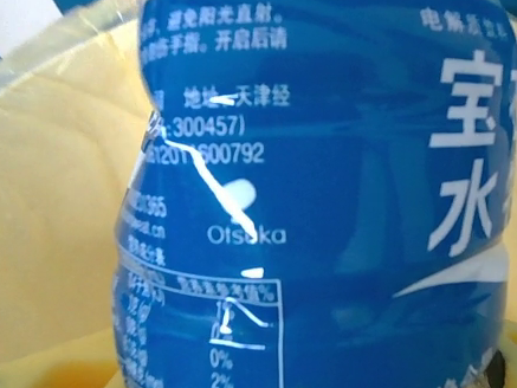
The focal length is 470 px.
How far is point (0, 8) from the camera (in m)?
0.35
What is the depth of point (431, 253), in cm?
6.0
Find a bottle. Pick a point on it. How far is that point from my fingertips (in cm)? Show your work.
Where the fingertips would meet: pixel (334, 335), depth: about 9.4 cm
Bottle: pixel (310, 280), depth: about 5.5 cm
Ahead = object depth - fingertip depth = 5.5 - 9.4 = -3.9 cm
Right of the fingertips: about -0.3 cm
Down from the fingertips: about -2.0 cm
Distance = sqrt(ahead^2 + right^2 + down^2) = sqrt((-3.9)^2 + (-0.3)^2 + (-2.0)^2) = 4.4 cm
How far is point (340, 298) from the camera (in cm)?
5.6
